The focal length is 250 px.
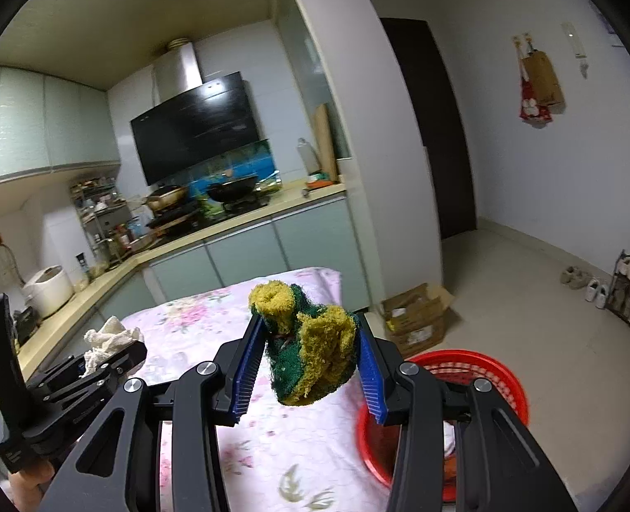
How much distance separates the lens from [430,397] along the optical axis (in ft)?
0.199

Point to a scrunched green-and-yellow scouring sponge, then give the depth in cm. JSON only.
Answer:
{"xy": [311, 352], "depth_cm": 9.8}

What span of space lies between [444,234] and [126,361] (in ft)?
7.731

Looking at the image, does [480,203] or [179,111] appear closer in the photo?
[179,111]

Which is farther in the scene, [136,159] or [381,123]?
[136,159]

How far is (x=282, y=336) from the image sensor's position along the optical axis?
0.357 ft

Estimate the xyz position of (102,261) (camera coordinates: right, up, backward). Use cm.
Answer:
(-131.8, -2.7, -116.9)

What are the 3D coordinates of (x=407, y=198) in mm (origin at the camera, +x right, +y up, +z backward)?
(382, 237, -989)

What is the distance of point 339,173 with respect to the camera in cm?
120.8

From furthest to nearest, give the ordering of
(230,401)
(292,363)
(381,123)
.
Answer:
1. (381,123)
2. (292,363)
3. (230,401)

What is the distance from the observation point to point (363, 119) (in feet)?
2.826

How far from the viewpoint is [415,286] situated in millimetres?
1147

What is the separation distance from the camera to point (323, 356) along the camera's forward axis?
99 millimetres

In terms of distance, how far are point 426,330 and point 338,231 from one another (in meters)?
0.647

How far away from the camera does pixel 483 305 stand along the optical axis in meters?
1.195

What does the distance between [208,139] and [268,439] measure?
5.392 feet

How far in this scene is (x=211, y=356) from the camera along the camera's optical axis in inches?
15.85

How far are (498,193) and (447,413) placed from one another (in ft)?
7.572
